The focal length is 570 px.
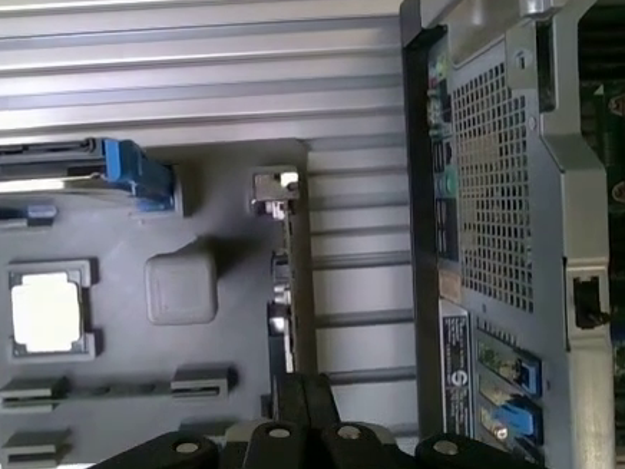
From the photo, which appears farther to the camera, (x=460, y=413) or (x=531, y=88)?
(x=460, y=413)

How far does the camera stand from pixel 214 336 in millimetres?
373

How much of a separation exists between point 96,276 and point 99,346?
4.6 cm

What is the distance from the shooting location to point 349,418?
391 millimetres

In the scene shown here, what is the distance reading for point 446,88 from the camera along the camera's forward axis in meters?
0.33

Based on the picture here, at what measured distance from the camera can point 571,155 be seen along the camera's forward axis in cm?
22.3

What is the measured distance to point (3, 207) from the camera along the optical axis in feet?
1.06

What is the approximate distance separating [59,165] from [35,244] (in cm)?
16.7

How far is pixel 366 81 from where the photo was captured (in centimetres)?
38.1

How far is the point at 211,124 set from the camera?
372 millimetres

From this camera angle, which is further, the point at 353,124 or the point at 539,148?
the point at 353,124

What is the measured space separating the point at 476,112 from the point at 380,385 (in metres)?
0.20

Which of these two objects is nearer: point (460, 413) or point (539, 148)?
point (539, 148)

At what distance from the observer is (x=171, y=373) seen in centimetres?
37.1

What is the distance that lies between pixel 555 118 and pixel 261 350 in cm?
23.1

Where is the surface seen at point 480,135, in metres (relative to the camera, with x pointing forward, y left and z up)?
(0.291, -0.084, 0.050)

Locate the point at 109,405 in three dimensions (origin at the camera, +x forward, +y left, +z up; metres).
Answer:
(0.368, 0.135, -0.113)

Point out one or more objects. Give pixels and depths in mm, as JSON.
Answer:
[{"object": "CPU chip", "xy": [55, 304], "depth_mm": 347}]
